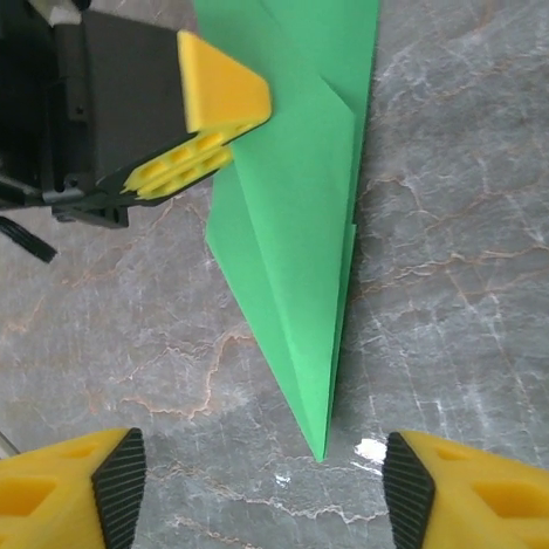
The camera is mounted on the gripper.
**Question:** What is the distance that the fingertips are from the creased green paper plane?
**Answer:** Approx. 103 millimetres

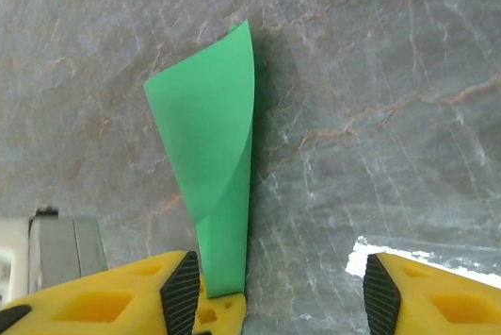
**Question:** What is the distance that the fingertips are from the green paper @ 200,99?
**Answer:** Approx. 126 millimetres

